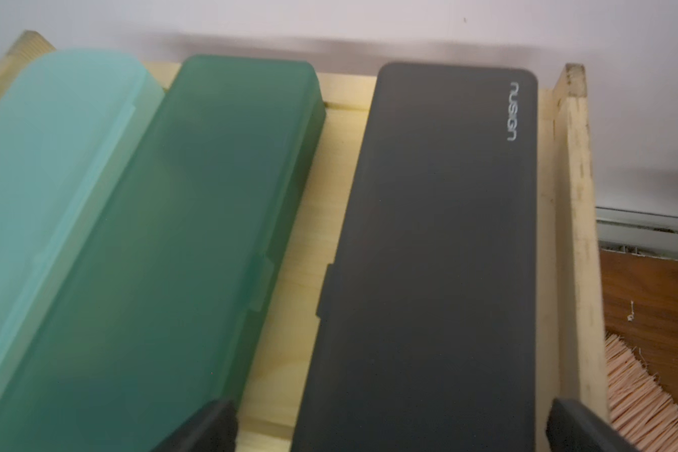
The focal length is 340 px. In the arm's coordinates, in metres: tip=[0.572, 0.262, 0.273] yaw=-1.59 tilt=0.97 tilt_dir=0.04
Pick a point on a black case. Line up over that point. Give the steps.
Black case: at (415, 435)
Where the gripper would land: (382, 421)
Error right in the image ≈ 0.010 m
Error up in the image ≈ -0.003 m
Image right, in the arm's axes = (cos(yaw), sin(yaw)) = (cos(-1.59), sin(-1.59)) = (-0.019, -1.000)
Image up, in the arm's axes = (-sin(yaw), cos(yaw)) = (1.000, -0.019)
Move = error right · image right + error up · image up = 0.010 · (-0.019, -1.000) + (-0.003) · (1.000, -0.019) = (-0.003, -0.010) m
Goal = tip + move = (0.572, 0.262) + (-0.003, -0.010) = (0.569, 0.252) m
Length of the move = √((-0.003)² + (-0.010)²) = 0.010 m
Lined up already (within 0.02 m)? 0.010 < 0.02, so yes
